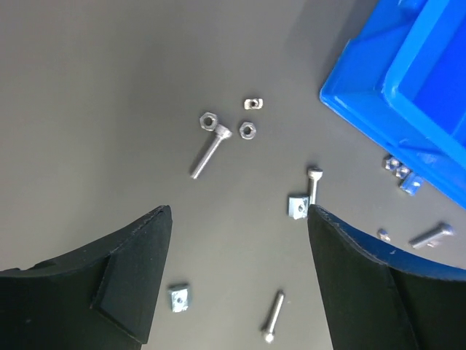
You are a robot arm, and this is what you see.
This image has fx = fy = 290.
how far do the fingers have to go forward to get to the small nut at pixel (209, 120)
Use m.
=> Estimated 0.097 meters.
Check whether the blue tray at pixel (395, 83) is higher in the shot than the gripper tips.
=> Yes.
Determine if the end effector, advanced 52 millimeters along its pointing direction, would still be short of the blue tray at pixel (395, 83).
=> Yes.
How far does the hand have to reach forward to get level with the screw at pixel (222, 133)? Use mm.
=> About 89 millimeters, forward only.
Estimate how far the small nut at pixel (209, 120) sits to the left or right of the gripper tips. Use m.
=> It comes to 0.024 meters left.
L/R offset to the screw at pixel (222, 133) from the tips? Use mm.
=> Roughly 13 millimeters left.
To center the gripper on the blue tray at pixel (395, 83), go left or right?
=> The blue tray at pixel (395, 83)? right.
